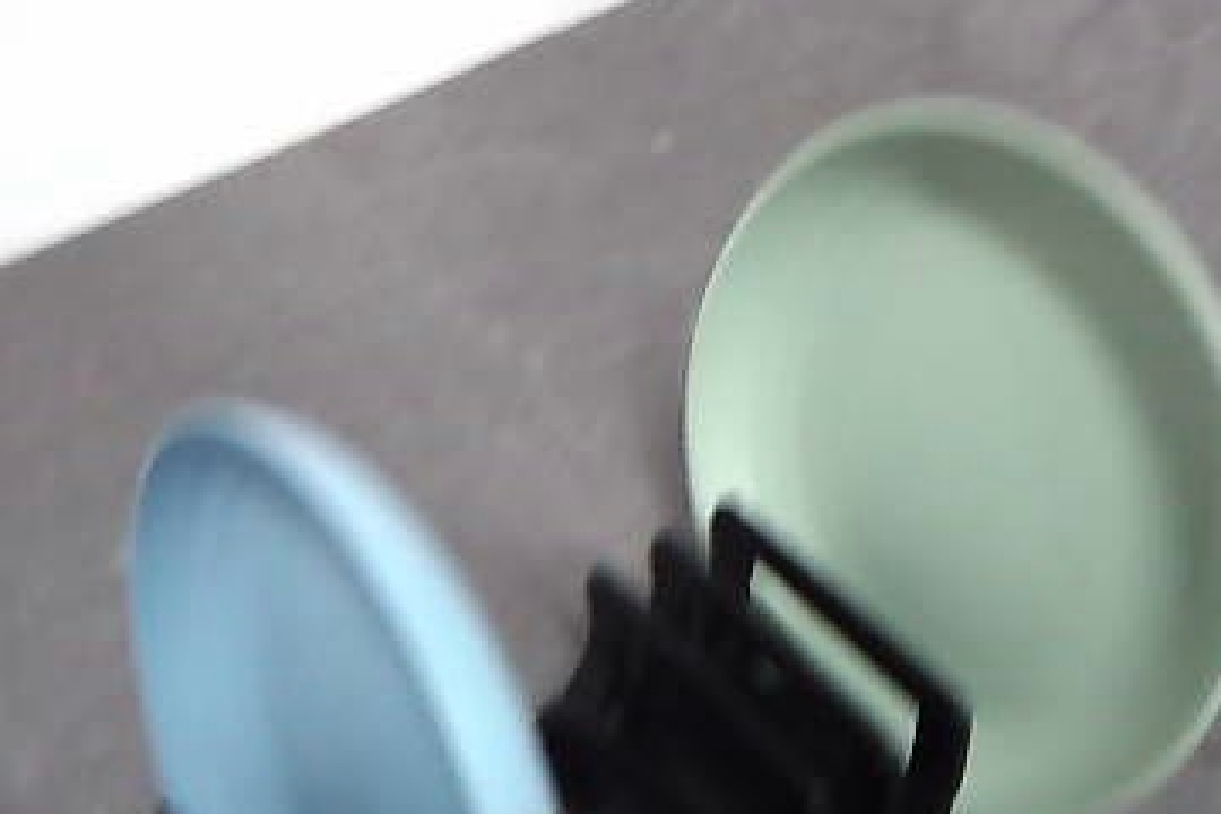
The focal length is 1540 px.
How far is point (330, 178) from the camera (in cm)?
76.2
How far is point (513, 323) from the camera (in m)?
0.663
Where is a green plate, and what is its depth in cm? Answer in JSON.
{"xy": [968, 374], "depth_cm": 43.6}
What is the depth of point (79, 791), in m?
0.514
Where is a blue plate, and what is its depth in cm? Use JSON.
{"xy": [334, 710], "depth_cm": 39.4}
